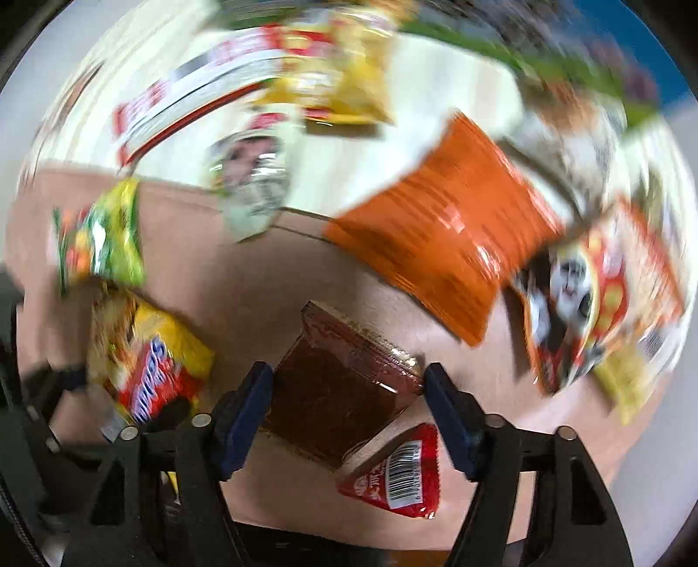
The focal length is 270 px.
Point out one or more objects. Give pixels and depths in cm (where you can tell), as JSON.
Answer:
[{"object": "dark brown-red snack packet", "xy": [339, 384], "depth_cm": 10.3}, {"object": "orange packet", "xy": [435, 247]}, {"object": "small red sachet", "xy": [401, 472]}, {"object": "panda packet", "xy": [588, 296]}]

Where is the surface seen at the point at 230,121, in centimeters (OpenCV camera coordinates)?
(-6.6, -9.9, 11.9)

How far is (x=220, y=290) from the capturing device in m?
0.127

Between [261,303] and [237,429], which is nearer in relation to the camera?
[237,429]

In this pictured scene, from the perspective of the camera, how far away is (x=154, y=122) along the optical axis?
4.71 inches

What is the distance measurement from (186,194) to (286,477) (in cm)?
16.6

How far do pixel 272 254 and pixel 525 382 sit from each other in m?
0.146

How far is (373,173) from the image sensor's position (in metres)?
0.117

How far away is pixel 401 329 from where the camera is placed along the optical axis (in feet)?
0.400

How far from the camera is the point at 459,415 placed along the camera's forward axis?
0.232 feet

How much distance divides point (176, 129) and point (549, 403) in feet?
0.922

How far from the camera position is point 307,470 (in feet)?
0.389

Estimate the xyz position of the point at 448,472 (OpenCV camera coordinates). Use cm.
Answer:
(5.6, 9.7, 11.7)

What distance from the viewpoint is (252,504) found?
0.397 feet

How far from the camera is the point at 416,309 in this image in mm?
121

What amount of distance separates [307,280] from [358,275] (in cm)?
2.4
